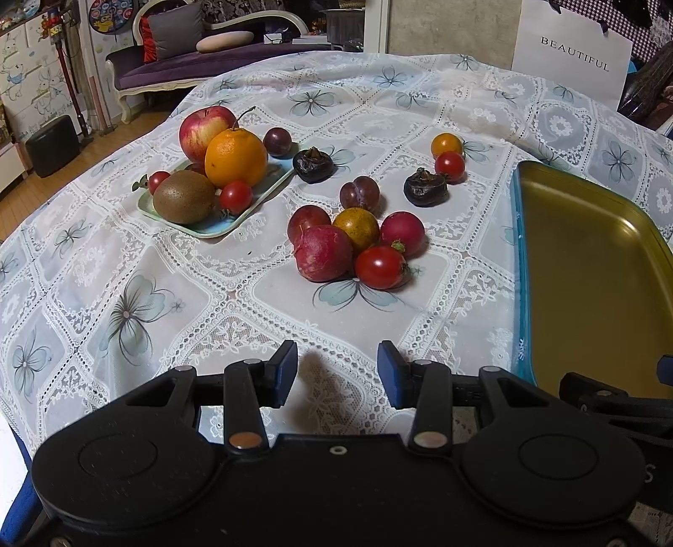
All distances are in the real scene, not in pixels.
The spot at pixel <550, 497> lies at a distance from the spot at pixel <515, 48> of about 879 mm.
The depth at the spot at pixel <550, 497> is 36 mm.
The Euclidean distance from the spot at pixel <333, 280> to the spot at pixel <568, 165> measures 454 mm.
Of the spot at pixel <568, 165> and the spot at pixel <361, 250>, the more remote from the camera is the spot at pixel <568, 165>.
